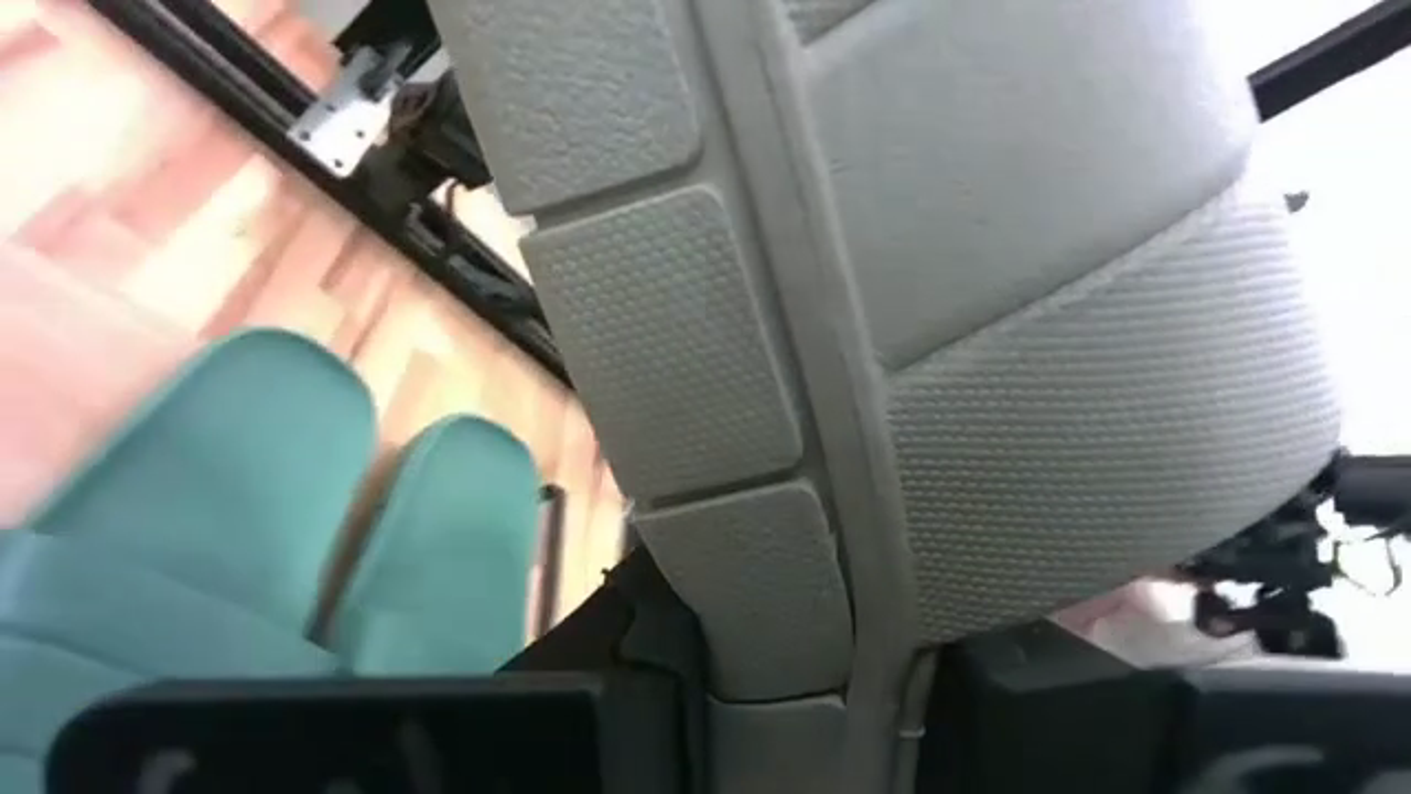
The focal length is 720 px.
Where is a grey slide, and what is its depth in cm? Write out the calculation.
Position in the image: (909, 256)
Edge pixels: (594, 422), (1257, 179)
Size in the image = sqrt((1257 - 594)^2 + (422 - 179)^2) = 706 px
True size ≈ 6.4 cm
Distance from the camera = focal length * true size / size in the image = 720 * 6.4 / 706 = 6.5 cm
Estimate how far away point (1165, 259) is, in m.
0.063
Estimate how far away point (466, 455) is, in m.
0.367
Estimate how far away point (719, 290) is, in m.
0.064
